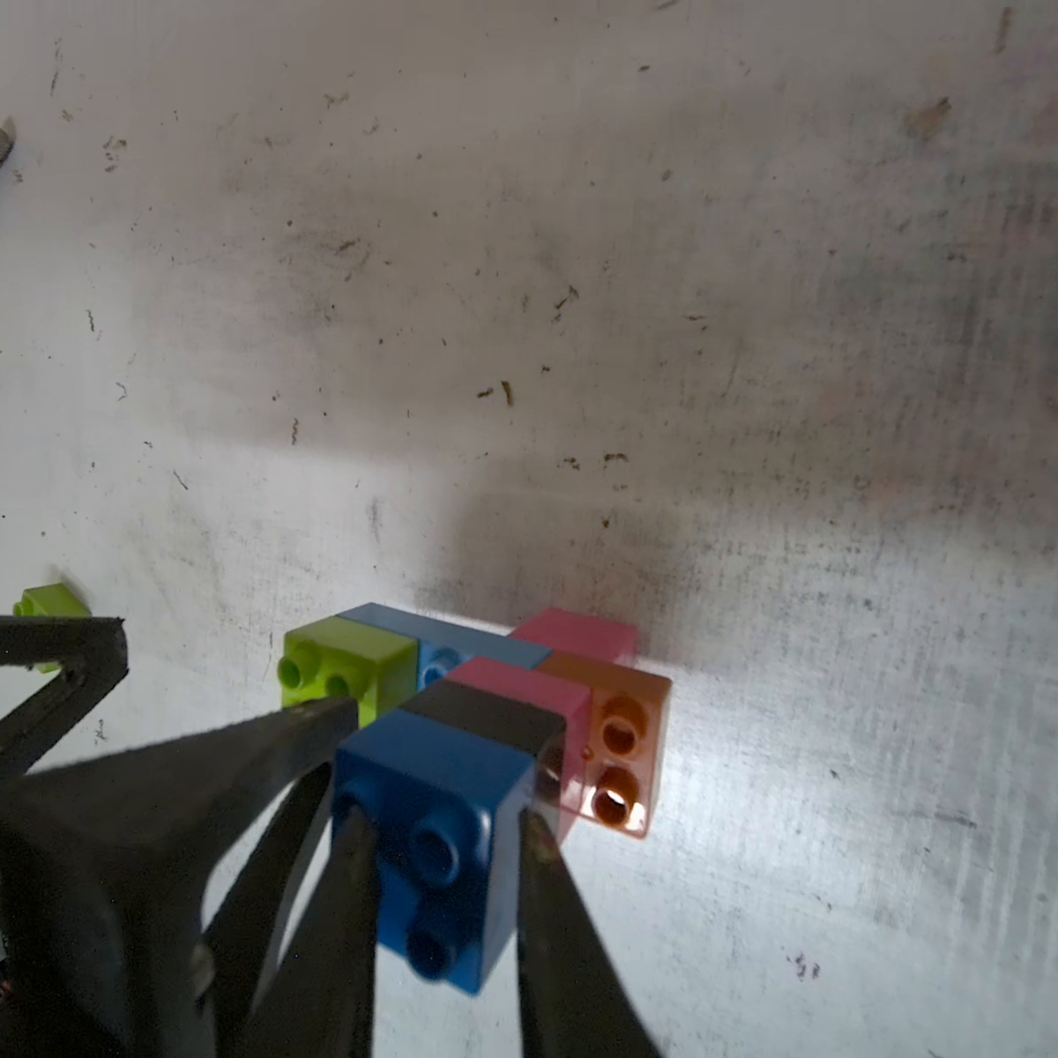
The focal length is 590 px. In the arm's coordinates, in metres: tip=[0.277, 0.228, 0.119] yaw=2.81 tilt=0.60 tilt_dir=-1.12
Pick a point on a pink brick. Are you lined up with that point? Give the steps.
Pink brick: at (523, 685)
Spot straight below the gripper: (449, 854)
Gap right in the picture ≈ -0.003 m
Gap up in the picture ≈ 0.013 m
Picture right, in the arm's axes = (cos(yaw), sin(yaw)) = (cos(2.81), sin(2.81)) = (-0.946, 0.326)
Picture up, in the arm's axes = (-sin(yaw), cos(yaw)) = (-0.326, -0.946)
Move = gap right * picture right + gap up * picture up = -0.003 * (-0.946, 0.326) + 0.013 * (-0.326, -0.946) = (-0.001, -0.013) m
New position = tip + move = (0.277, 0.228) + (-0.001, -0.013) = (0.276, 0.215) m
Distance to move = sqrt((-0.001)^2 + (-0.013)^2) = 0.013 m
Lined up (within 0.02 m)? 0.013 < 0.02, so yes
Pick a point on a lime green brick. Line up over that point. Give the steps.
Lime green brick: at (346, 659)
Spot straight below the gripper: (449, 854)
Gap right in the picture ≈ -0.055 m
Gap up in the picture ≈ 0.011 m
Picture right, in the arm's axes = (cos(yaw), sin(yaw)) = (cos(2.81), sin(2.81)) = (-0.946, 0.326)
Picture up, in the arm's axes = (-sin(yaw), cos(yaw)) = (-0.326, -0.946)
Move = gap right * picture right + gap up * picture up = -0.055 * (-0.946, 0.326) + 0.011 * (-0.326, -0.946) = (0.048, -0.028) m
New position = tip + move = (0.277, 0.228) + (0.048, -0.028) = (0.325, 0.200) m
Distance to move = sqrt(0.048^2 + (-0.028)^2) = 0.056 m
Lined up to begin with (within 0.02 m)? 0.056 >= 0.02, so no
